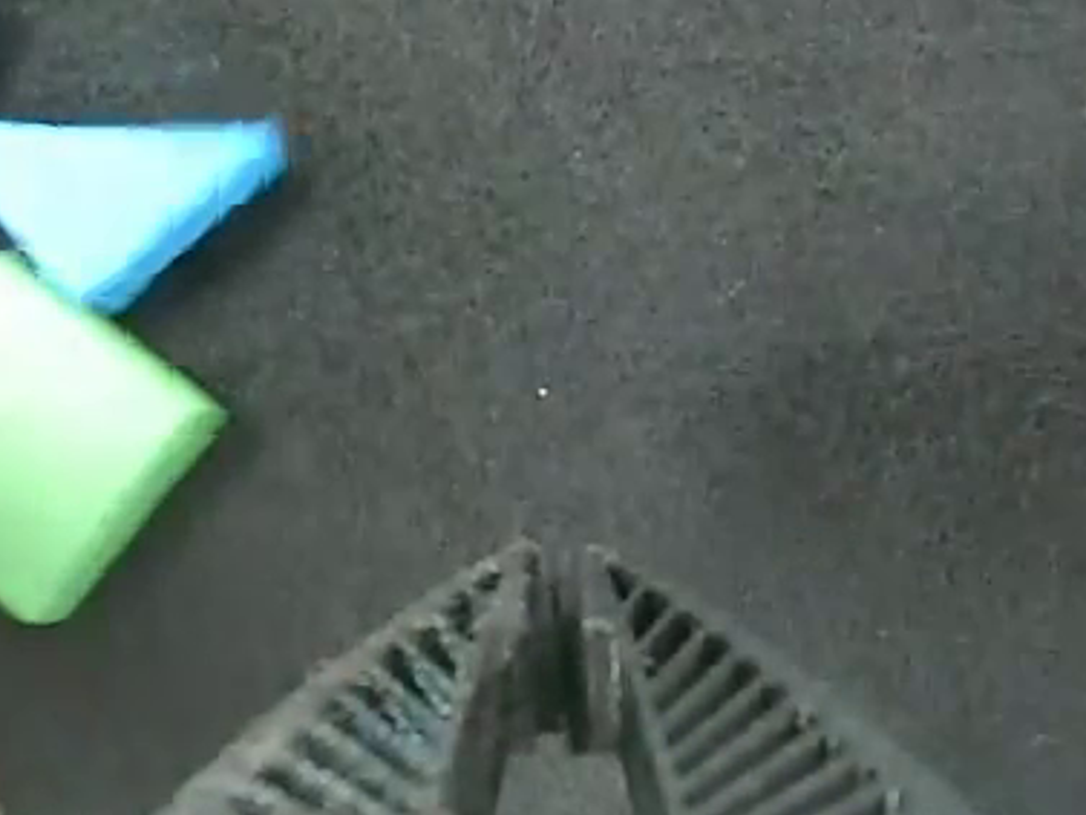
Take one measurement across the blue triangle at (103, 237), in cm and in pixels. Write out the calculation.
Real size: about 2.6 cm
Opposite edges: (103, 312), (105, 125)
Size in the image = sqrt((105 - 103)^2 + (312 - 125)^2) = 187 px
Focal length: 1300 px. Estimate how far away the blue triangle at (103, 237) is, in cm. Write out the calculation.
Depth = focal length * real size / size in the image = 1300 * 2.6 / 187 = 18.1 cm
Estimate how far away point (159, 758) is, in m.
0.174
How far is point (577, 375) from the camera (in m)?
0.178
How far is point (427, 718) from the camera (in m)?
0.103
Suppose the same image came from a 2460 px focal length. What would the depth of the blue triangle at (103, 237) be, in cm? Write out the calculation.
Depth = focal length * real size / size in the image = 2460 * 2.6 / 187 = 34.2 cm
